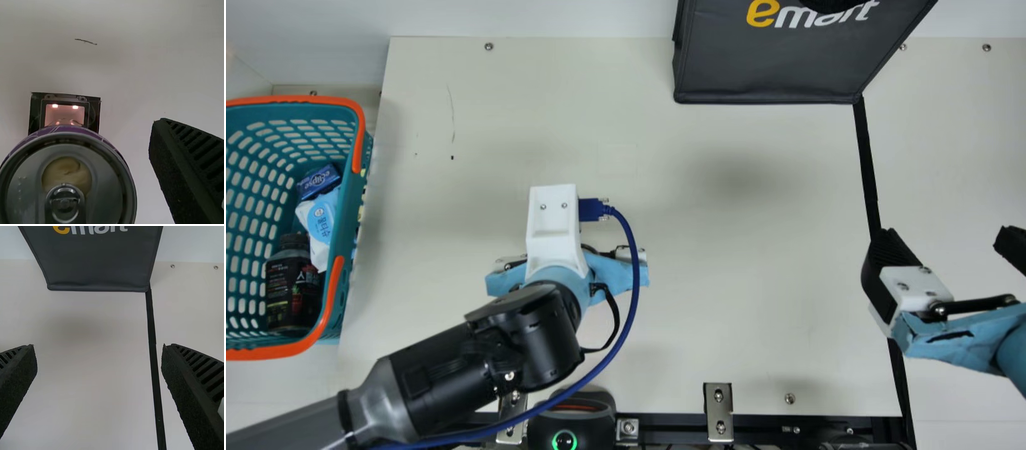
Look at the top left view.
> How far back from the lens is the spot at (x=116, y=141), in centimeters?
24.7
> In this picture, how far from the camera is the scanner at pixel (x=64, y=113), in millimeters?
236
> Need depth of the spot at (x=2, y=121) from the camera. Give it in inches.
8.8
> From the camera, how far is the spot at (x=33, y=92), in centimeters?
23.0
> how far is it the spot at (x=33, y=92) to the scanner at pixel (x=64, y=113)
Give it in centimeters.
3.8
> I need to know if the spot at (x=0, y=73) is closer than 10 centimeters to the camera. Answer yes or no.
no
